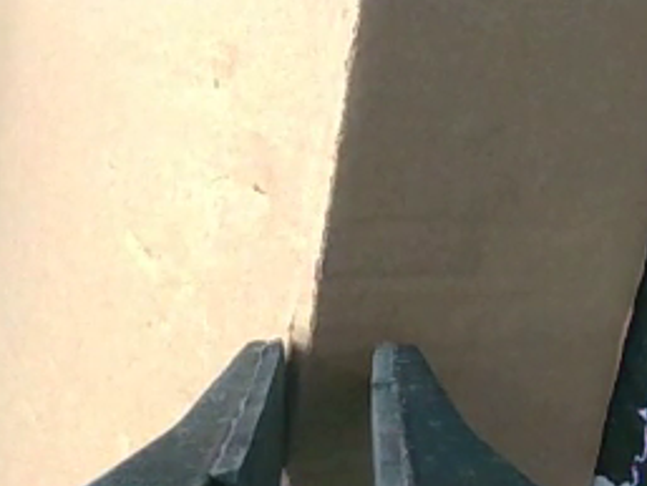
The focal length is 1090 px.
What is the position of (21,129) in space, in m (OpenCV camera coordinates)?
(-0.078, -0.029, 0.289)

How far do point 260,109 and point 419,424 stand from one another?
0.212ft

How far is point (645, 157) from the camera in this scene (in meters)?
0.164

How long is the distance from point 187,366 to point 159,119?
0.045 meters

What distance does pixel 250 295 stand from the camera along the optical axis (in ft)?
0.522

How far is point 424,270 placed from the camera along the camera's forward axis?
149 mm

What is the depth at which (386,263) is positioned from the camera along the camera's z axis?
14.6cm

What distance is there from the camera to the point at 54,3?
26.1 cm

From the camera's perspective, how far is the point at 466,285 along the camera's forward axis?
0.505ft

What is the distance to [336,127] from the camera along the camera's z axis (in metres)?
0.137

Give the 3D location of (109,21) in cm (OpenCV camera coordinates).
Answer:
(-4.3, -4.5, 22.3)

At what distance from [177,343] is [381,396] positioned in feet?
0.237

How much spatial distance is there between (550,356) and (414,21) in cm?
5.9

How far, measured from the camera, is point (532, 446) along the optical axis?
0.563 ft

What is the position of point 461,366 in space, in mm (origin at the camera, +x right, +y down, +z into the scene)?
(20, 18, 158)

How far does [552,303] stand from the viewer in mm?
163

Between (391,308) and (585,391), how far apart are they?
44 mm
